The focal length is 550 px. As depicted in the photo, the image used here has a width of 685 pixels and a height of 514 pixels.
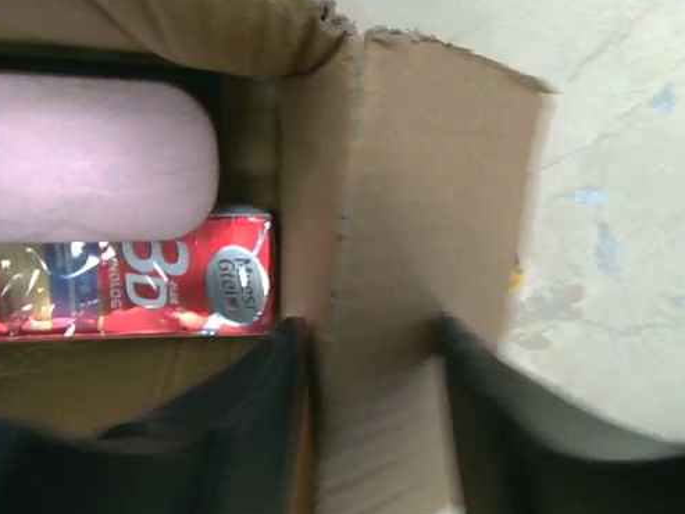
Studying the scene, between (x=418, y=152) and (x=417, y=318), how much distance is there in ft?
0.141

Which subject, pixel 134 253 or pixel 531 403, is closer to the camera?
pixel 531 403

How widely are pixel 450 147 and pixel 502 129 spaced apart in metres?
0.019

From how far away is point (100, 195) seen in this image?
201 mm

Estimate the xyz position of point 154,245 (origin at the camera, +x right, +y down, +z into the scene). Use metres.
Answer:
(-0.079, -0.005, 0.234)

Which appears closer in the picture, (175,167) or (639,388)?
(175,167)

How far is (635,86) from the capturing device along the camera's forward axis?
1.002 ft

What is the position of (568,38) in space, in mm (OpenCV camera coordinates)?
(124, -120, 291)

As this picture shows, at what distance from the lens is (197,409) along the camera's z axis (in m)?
0.085

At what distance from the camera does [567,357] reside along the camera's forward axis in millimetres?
353

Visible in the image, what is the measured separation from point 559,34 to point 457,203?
20.4 cm

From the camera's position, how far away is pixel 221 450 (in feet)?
0.219

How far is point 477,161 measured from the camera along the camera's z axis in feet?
0.461

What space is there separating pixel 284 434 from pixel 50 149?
0.469ft

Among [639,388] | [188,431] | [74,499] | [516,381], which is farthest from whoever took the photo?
[639,388]

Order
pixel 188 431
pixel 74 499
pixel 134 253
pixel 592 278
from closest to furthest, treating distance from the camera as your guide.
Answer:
pixel 74 499, pixel 188 431, pixel 134 253, pixel 592 278

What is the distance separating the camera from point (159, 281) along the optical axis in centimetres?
23.8

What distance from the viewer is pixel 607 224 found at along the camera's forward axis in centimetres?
32.9

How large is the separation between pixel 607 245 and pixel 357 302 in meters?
0.263

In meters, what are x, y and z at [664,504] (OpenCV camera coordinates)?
(0.022, 0.017, 0.035)

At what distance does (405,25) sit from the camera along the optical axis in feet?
0.911

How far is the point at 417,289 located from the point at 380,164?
0.035 meters

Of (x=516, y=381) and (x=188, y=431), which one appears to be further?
(x=516, y=381)
